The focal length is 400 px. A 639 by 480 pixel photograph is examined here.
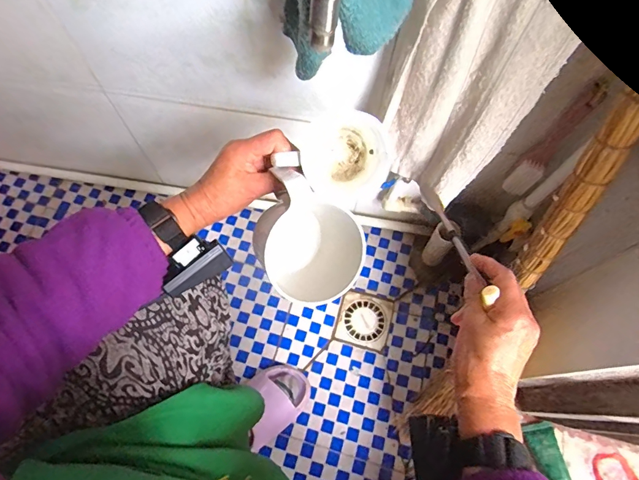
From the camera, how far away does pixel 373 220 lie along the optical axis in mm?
909

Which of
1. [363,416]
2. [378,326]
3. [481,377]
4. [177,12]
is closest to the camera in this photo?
[481,377]

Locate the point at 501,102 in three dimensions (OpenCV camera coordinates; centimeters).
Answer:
(20.6, -15.5, 45.4)

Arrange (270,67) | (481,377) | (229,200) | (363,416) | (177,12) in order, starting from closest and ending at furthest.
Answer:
(481,377)
(229,200)
(177,12)
(270,67)
(363,416)

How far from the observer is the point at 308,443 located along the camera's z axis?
2.468ft

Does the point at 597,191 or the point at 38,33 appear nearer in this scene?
the point at 597,191

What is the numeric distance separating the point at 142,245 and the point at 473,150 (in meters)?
0.41

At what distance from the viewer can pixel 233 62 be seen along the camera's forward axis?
571 millimetres

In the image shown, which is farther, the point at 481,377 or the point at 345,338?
the point at 345,338

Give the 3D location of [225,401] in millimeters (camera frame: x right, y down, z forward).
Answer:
(-110, 190, 476)

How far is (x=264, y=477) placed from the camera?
1.701 feet

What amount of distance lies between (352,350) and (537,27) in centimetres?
65.2

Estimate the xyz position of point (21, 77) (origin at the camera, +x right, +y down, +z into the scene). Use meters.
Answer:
(-0.493, -0.268, 0.666)

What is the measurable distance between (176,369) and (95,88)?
0.49 metres

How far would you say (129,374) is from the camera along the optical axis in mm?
408

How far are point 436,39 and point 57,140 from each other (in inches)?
31.13

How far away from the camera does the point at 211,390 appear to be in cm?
45.4

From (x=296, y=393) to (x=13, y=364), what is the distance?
0.53 m

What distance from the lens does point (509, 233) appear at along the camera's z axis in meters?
0.72

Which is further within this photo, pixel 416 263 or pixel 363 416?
pixel 416 263

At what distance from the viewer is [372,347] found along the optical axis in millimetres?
851

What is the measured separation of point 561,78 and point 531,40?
19.0cm

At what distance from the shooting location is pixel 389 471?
73.7 centimetres
